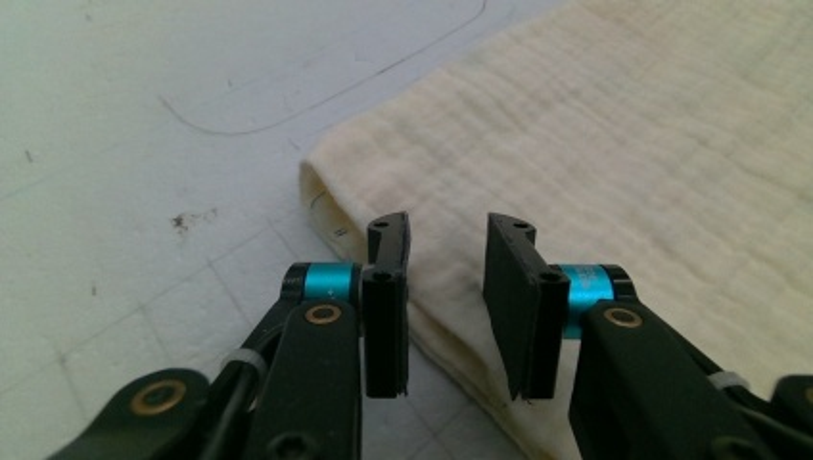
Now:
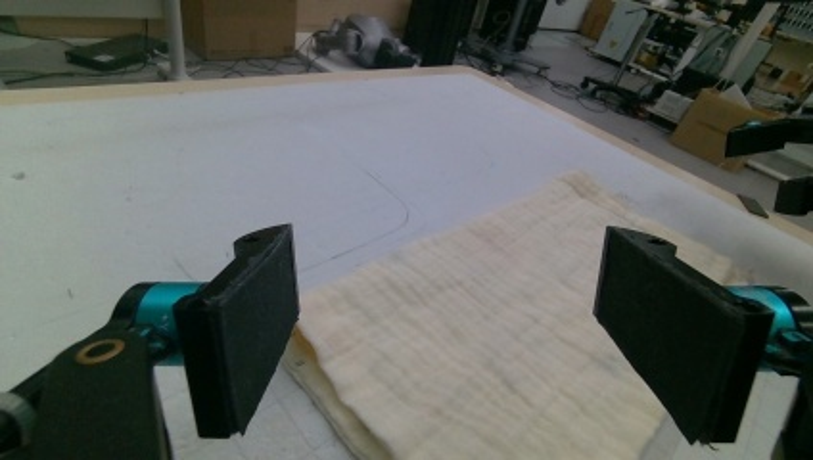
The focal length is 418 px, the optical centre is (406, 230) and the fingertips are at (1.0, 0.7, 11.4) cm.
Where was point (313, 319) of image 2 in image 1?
[350, 173]
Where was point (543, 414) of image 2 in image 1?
[721, 293]
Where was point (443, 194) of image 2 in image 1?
out of view
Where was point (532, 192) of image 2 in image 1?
out of view
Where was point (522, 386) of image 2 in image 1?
[686, 246]
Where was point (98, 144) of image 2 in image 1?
out of view
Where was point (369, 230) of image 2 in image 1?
[429, 27]
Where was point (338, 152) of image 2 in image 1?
out of view
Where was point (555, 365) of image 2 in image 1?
[737, 210]
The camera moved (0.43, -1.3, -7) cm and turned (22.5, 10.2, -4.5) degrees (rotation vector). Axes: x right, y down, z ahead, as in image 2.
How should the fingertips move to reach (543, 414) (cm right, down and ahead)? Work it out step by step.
In image 1: (721, 293)
Lens distortion: small
Without the rotation = (721, 293) rotated by (-22.5, -10.2, 4.5) degrees = (641, 487)
Parallax in x = 641 - 543 = 98 px
Pixels from centre = 641 - 406 = 235 px
Depth = (focal length · move right - pixels from centre · move ahead) / parallax = (418 · 0.43 - 235 · (-7)) / 98 = (179.74 - (-1645)) / 98 = 1824.74 / 98 = 18.6 cm
Right of the camera = (x - centre x) · depth / focal length = (543 - 406) · 18.6 / 418 = 6.1 cm
Down from the camera = (y - centre y) · depth / focal length = (414 - 230) · 18.6 / 418 = 8.2 cm
Offset = (right, down, depth) - fingertips = (6.1, 8.2, 18.6) - (1.0, 0.7, 11.4) = (5.1, 7.5, 7.2) cm
If I closed now, would that point be between the fingertips? no
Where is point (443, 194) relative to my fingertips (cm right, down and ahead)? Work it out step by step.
In image 1: out of view, so can't triangulate
Depth by eye ≈ 31.5 cm
Right of the camera = (x - centre x) · depth / focal length = (443 - 406) · 31.5 / 418 = 2.8 cm
Down from the camera = (y - centre y) · depth / focal length = (194 - 230) · 31.5 / 418 = -2.7 cm
Offset = (right, down, depth) - fingertips = (2.8, -2.7, 31.5) - (1.0, 0.7, 11.4) = (1.8, -3.4, 20.1) cm
If I closed now, would that point be between the fingertips? no
